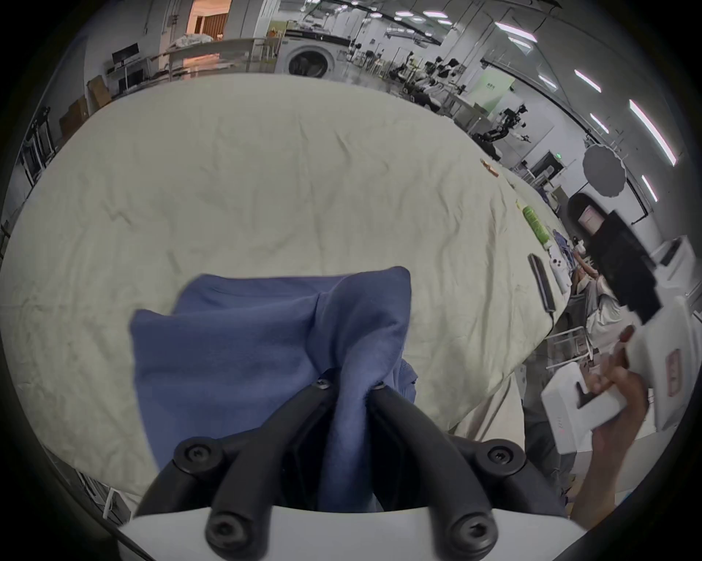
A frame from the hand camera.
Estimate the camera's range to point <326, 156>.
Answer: roughly 11.7 inches
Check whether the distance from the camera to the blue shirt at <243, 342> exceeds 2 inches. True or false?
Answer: true
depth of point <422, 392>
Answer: roughly 7.8 inches
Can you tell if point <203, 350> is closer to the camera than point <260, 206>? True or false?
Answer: true
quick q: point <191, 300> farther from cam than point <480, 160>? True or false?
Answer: false
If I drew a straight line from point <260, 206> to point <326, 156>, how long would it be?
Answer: roughly 6.1 inches
